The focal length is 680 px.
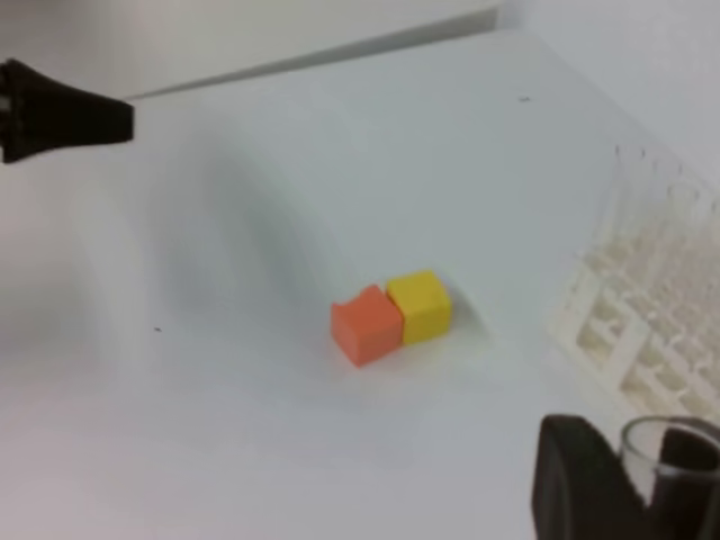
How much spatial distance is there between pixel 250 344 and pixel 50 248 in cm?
17.8

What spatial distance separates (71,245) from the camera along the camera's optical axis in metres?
0.515

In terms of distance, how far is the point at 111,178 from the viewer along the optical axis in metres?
0.565

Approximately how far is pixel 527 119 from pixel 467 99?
6.1 centimetres

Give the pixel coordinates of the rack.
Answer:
(637, 325)

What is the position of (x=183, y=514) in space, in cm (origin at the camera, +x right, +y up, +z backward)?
(-9.2, -12.6, -38.6)

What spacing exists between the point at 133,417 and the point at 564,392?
0.893ft

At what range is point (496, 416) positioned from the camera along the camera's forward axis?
43.1 centimetres

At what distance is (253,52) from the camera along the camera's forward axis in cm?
73.0

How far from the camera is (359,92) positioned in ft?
2.166

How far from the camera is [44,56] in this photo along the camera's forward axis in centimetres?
69.2

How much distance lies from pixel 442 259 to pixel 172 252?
20.3 cm

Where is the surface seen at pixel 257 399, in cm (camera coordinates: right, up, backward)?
(-5.7, -7.0, -43.3)

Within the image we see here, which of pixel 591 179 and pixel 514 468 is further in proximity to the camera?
pixel 591 179

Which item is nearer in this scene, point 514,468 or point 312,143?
point 514,468

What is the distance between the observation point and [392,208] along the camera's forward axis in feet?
1.816

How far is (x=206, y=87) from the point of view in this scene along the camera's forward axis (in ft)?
2.165
